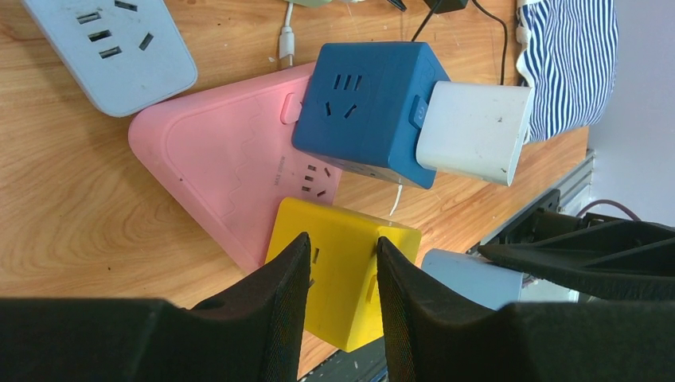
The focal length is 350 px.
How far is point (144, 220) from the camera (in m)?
0.178
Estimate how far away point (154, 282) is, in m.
0.187
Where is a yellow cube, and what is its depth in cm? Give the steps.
Location: (343, 314)
Edges: (316, 335), (354, 212)
Span in pixels = √((354 - 316)² + (335 - 212)²) = 129 px
True span ≈ 6.0 cm
Depth = focal length × true span / span in pixels = 350 × 6.0 / 129 = 16.3 cm
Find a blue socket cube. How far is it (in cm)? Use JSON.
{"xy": [373, 81], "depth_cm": 15.8}
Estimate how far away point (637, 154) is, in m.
0.657
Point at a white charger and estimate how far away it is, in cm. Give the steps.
Location: (474, 131)
Edges: (465, 175), (483, 84)
Span in pixels = √((483 - 465)² + (175 - 84)²) = 93 px
True span ≈ 4.0 cm
Depth = focal length × true span / span in pixels = 350 × 4.0 / 93 = 15.1 cm
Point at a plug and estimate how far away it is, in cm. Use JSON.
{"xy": [115, 40], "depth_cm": 13.3}
